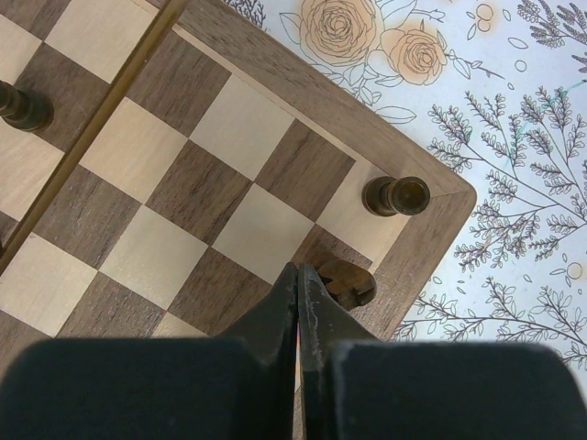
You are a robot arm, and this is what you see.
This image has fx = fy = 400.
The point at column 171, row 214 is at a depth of 0.155 m.
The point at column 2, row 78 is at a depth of 0.146 m.
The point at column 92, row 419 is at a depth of 0.030 m.
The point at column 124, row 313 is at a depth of 0.154 m.
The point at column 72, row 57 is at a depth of 0.148 m.
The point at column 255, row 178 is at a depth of 0.158 m.
